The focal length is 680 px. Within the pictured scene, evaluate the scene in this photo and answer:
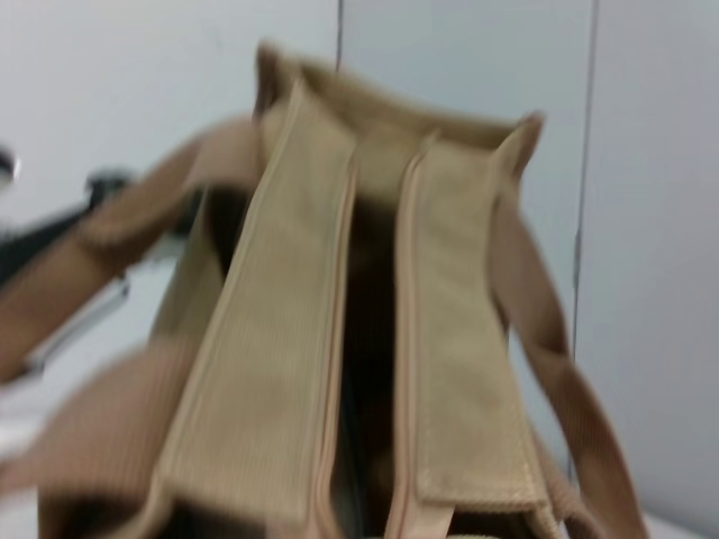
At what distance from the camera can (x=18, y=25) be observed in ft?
2.371

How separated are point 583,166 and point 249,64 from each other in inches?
18.01

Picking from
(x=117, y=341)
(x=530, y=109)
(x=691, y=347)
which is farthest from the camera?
(x=117, y=341)

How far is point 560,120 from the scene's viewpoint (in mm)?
625

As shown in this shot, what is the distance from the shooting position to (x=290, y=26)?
884mm

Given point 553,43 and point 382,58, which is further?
point 382,58

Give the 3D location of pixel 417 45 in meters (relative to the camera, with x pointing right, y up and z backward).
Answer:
(0.058, 0.261, -0.790)

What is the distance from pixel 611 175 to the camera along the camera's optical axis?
58.1cm

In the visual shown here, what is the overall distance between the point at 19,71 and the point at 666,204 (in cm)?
65.3

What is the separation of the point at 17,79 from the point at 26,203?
0.132m

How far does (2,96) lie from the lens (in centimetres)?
72.2

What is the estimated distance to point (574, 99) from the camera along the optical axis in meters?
0.612

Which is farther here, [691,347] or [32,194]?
[32,194]

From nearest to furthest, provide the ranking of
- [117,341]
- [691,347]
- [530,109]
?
[691,347]
[530,109]
[117,341]

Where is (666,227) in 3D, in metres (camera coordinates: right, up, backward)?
(0.236, 0.034, -0.540)

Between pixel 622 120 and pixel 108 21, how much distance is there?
0.562m

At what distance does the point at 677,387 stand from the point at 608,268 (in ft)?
0.364

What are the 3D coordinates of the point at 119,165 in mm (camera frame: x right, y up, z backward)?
(-286, 122, -792)

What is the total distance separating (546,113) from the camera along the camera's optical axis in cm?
63.7

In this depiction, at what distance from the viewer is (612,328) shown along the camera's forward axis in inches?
23.01

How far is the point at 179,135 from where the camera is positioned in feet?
2.703

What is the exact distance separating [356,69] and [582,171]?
39.2 centimetres

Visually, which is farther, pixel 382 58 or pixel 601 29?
pixel 382 58
